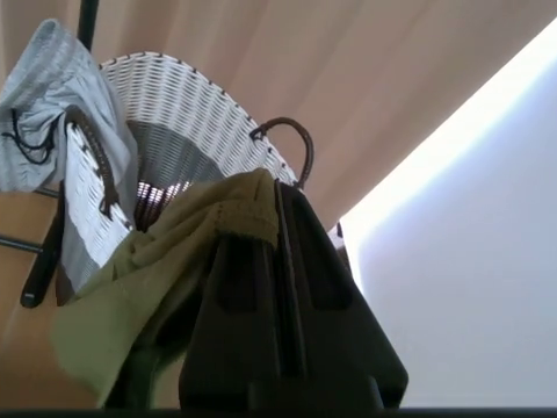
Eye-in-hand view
Order the point at (334, 192) and the point at (325, 86) by distance to the camera: which is closest?
the point at (325, 86)
What depth would a depth sensor at the camera report for the point at (19, 225) (centimeters)? A rough figure will do.
82 centimetres
Distance from camera: which is greater, the point at (456, 259) or the point at (471, 388)?
the point at (456, 259)
How far does the point at (245, 132) lie from the point of view of this shot (centimeters)? A rough figure will do.
70 centimetres
